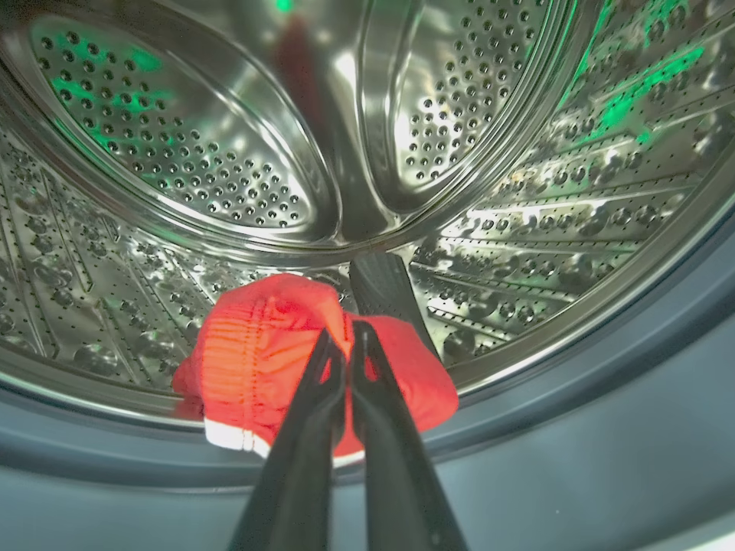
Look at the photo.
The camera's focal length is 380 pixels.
**Question:** What's the range from the camera to the grey gasket located at x=635, y=428? Use cm. No need to be exact. Just the number.
**Answer:** 14

**Question:** How much distance separates the camera from the spot at pixel x=142, y=402? Use cm. No need to be exact. Just the number.
**Answer:** 15

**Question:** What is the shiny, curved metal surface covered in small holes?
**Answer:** It is the inside of a washing machine drum.

**Question:** how far away is the spot at pixel x=609, y=512 from the camera in this shot
Use cm. No need to be exact. Just the number.
**Answer:** 13

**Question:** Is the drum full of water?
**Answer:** No, there's no water visible.

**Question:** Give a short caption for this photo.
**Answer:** Gripper at a red garment in a washer drum

**Question:** How far is the spot at pixel x=541, y=174 from me, looking through this camera? Use cm. No need to be exact. Just the number.
**Answer:** 33

